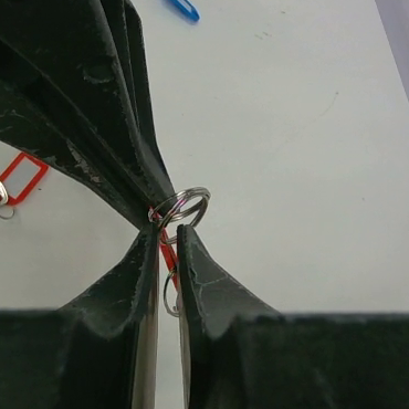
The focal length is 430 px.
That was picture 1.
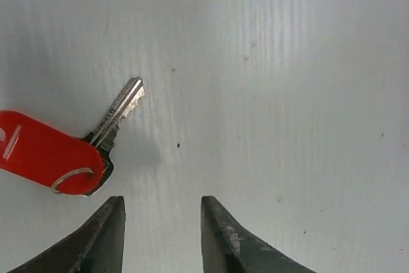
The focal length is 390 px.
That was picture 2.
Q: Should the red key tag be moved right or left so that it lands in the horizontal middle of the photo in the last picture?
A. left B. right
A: B.
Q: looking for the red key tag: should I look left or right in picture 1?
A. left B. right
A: A.
